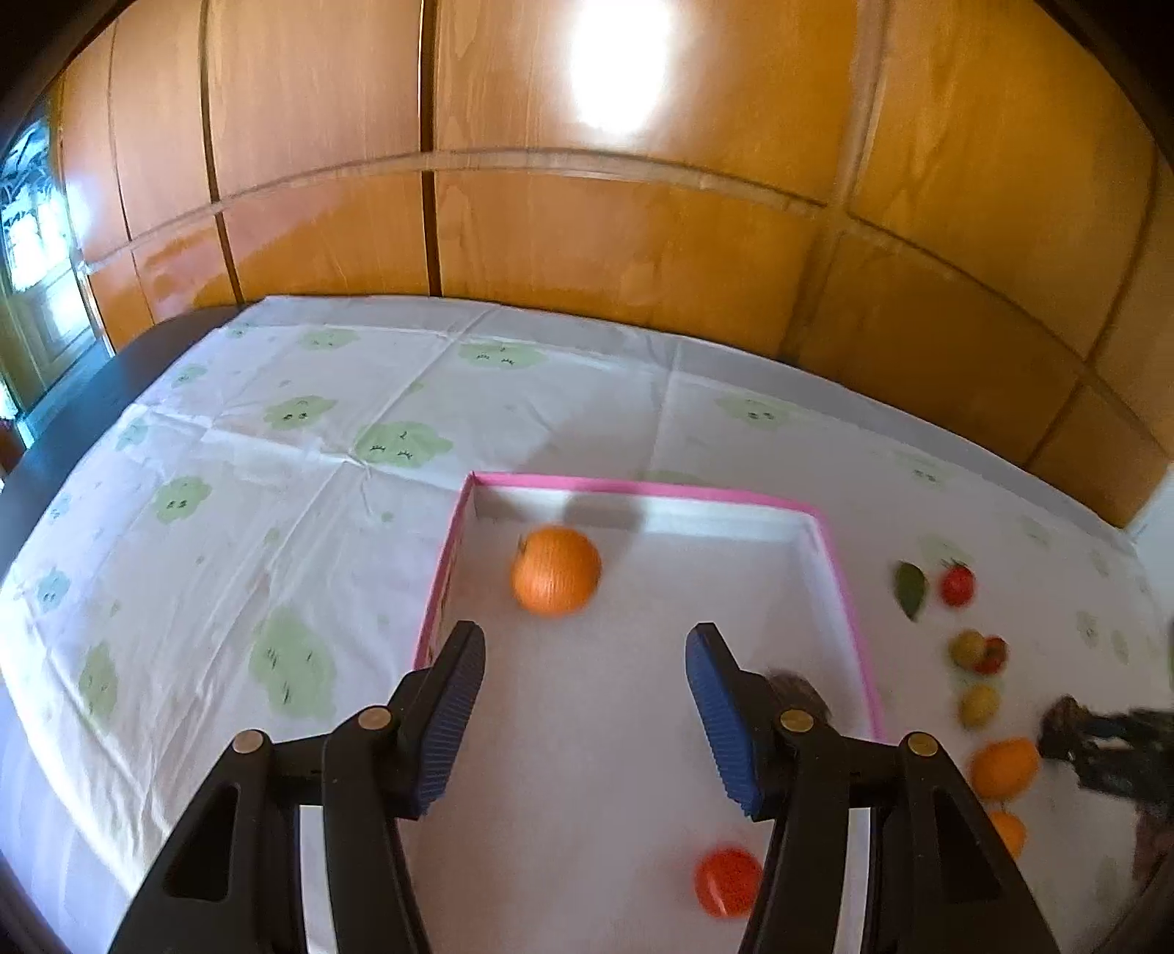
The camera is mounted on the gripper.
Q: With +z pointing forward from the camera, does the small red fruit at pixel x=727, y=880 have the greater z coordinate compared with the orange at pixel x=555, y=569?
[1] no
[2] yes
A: 1
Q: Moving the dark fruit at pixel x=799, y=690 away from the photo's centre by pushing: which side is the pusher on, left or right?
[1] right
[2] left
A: 2
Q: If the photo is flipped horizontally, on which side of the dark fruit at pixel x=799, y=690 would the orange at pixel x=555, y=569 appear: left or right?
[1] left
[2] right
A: 2
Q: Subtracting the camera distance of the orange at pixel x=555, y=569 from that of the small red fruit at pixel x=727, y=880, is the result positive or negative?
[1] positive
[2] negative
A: 2
